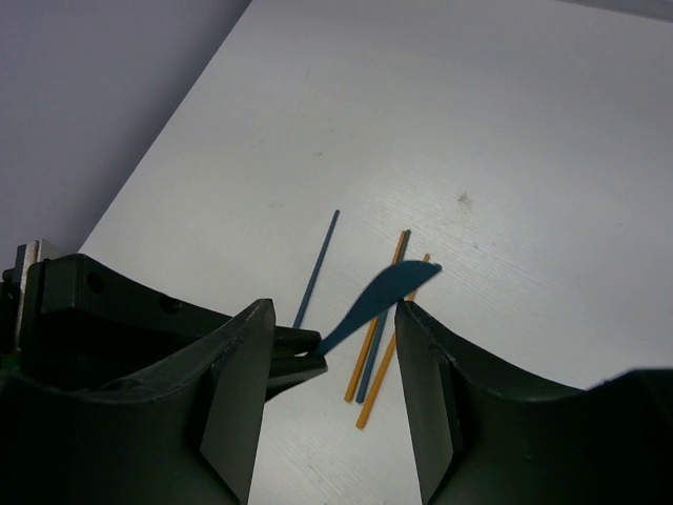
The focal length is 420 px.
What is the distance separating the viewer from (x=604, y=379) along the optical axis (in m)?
0.344

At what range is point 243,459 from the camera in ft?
0.351

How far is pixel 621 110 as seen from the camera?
1.319 ft

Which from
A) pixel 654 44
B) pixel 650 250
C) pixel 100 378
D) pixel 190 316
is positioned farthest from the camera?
pixel 654 44

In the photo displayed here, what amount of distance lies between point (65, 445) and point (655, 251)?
0.441 m

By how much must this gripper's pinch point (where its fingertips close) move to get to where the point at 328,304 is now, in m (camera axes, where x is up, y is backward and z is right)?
(-0.039, -0.313, -0.005)

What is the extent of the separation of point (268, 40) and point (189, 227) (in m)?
0.311

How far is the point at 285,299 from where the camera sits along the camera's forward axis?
0.485 meters

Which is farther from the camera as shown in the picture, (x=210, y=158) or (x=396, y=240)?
(x=210, y=158)

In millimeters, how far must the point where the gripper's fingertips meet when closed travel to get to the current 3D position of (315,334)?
68

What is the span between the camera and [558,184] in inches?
15.95

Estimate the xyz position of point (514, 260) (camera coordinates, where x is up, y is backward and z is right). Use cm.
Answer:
(-0.9, -40.0, 17.6)

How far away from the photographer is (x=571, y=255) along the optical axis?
38.2 cm

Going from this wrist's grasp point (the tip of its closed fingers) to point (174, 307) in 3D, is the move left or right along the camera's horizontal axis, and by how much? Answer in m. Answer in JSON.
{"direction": "left", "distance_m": 0.065}

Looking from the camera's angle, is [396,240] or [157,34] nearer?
[396,240]

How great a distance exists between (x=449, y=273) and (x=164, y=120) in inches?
21.70

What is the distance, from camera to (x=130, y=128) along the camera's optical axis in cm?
66.8

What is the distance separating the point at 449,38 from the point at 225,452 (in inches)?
21.28

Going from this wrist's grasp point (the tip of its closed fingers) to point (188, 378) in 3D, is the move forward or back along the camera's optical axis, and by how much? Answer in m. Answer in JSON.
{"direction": "back", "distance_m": 0.071}

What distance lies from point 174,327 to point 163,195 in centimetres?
50.5

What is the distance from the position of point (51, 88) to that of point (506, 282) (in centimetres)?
62.7

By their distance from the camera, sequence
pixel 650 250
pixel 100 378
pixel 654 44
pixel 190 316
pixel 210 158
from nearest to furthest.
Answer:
pixel 100 378 → pixel 190 316 → pixel 650 250 → pixel 654 44 → pixel 210 158

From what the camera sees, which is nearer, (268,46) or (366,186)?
(366,186)

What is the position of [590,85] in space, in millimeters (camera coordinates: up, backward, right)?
(170, -421, 265)

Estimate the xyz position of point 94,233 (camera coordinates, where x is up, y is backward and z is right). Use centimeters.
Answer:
(2.8, -65.5, -38.0)

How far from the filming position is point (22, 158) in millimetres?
574

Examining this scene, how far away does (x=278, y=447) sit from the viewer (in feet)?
1.426
